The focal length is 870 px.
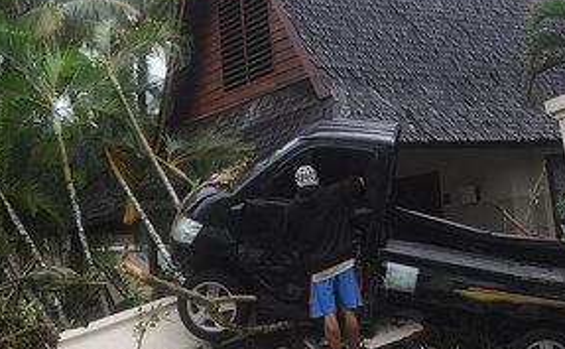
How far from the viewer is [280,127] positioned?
12430mm

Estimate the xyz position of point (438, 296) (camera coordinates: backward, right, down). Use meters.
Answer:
(-7.03, 1.28, 1.00)

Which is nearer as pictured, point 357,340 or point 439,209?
point 357,340

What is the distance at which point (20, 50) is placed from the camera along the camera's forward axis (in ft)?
33.6

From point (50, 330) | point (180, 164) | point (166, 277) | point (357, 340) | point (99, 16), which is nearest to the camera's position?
point (50, 330)

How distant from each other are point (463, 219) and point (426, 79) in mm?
2645

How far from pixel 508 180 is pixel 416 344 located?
6354 millimetres

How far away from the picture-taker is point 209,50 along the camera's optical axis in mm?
14975

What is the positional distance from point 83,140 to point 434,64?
17.0ft

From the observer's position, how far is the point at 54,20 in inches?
715

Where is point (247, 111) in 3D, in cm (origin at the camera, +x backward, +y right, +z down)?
(-1363, -51, -95)

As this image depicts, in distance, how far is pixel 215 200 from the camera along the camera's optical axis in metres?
7.82

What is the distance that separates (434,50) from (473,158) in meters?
1.87

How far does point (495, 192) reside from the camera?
43.7 feet

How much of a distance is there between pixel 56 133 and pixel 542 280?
21.4ft

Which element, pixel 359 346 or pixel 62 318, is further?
pixel 62 318

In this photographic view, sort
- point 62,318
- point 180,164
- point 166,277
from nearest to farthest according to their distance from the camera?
point 166,277, point 62,318, point 180,164

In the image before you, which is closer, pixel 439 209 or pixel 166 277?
pixel 166 277

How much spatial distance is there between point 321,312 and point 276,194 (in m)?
1.24

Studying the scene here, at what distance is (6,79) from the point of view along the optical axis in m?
10.3

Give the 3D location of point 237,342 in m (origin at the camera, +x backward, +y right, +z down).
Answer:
(-7.92, -0.41, 1.52)

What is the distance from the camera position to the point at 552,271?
713 cm

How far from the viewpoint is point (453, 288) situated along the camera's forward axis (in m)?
6.98
